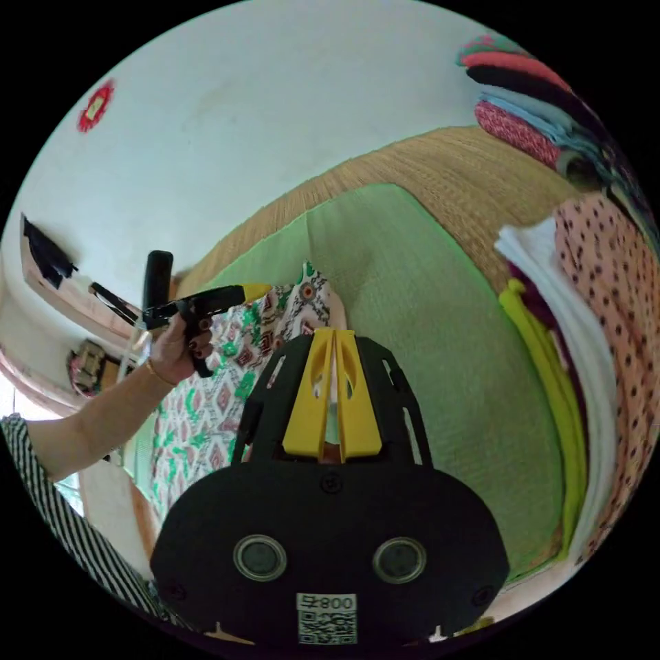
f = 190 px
depth of point (424,258)
Tell me briefly.
Somewhere near 0.238 m.
Quick check: how far is point (424,258) from point (425,183)? Tell me briefly.
Around 0.231 m.
Measured from the camera, is point (383,328) farther than point (425,183)? Yes or no?
no
Report the depth value at point (361,460). Tell me briefly.
About 0.059 m.
What distance is point (498,346) from the camera at? Tell me briefly.
Maybe 0.157 m.
For this image, determine the depth of point (229,406). Answer in a sentence.
That's 0.291 m.
i need the depth for point (408,239)
Answer in a sentence.
The camera is 0.262 m from point (408,239).
